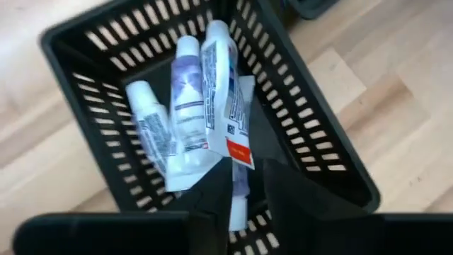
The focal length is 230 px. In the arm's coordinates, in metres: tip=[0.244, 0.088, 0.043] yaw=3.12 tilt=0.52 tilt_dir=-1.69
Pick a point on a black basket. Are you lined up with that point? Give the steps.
Black basket: pixel (109, 49)
Where the gripper would land: (245, 169)
Offset right in the image ≈ -0.080 m
Offset up in the image ≈ 0.071 m
Image right, in the arm's axes = (cos(yaw), sin(yaw)) = (cos(3.12), sin(3.12)) = (-1.000, 0.022)
Image up, in the arm's axes = (-sin(yaw), cos(yaw)) = (-0.022, -1.000)
Move = offset right · image right + offset up · image up = -0.080 · (-1.000, 0.022) + 0.071 · (-0.022, -1.000) = (0.078, -0.073) m
New position = tip + move = (0.244, 0.088) + (0.078, -0.073) = (0.322, 0.015) m
Length of the move = √(0.078² + (-0.073)²) = 0.107 m
Lined up (within 0.02 m)? 0.107 ≥ 0.02, so no
